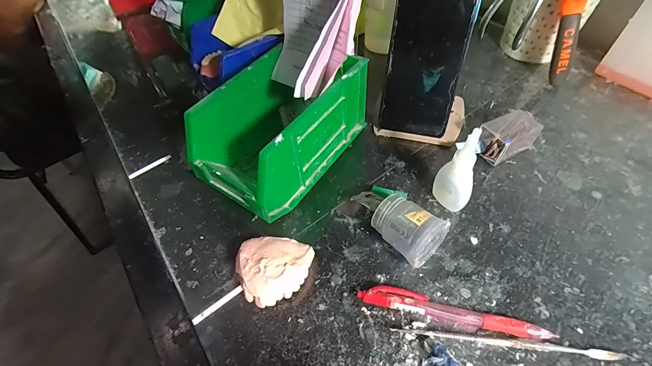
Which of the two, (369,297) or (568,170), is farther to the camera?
(568,170)

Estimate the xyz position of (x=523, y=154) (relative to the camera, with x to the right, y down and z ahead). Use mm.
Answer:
(209, -30, 322)

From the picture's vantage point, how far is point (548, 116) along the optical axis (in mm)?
351

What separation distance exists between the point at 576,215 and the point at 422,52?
209 millimetres

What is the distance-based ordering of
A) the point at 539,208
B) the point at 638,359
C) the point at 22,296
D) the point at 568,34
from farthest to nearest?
the point at 22,296 → the point at 568,34 → the point at 539,208 → the point at 638,359

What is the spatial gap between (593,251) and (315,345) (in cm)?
24.3

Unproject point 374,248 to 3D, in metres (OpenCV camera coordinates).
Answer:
(0.043, 0.059, 0.273)

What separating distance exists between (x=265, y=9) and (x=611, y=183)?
41.9 centimetres

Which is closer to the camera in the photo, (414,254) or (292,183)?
(414,254)

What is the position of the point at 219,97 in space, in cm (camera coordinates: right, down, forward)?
(-9.8, -7.9, 28.0)

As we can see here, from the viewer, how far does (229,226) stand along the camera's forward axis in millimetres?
297

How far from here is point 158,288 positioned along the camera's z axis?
267 mm

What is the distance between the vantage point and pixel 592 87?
375 millimetres

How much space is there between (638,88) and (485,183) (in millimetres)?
239

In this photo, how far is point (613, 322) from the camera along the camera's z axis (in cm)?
22.3

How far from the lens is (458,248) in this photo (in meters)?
0.267

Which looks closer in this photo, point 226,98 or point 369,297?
point 369,297

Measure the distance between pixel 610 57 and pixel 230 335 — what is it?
51.1 cm

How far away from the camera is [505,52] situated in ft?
1.399

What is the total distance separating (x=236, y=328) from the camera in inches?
9.50

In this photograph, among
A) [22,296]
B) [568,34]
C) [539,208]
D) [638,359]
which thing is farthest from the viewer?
[22,296]

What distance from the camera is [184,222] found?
30.5cm

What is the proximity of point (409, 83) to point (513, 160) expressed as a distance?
136 mm
